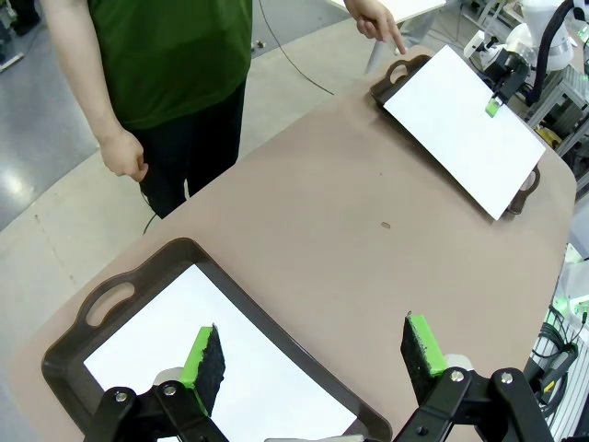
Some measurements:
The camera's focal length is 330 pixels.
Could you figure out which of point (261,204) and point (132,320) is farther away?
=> point (261,204)
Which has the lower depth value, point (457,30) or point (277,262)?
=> point (277,262)
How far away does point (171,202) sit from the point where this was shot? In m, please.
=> 0.876m
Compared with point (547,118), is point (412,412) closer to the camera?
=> yep
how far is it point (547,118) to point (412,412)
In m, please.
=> 2.780m
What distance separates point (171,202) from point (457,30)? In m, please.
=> 3.290m
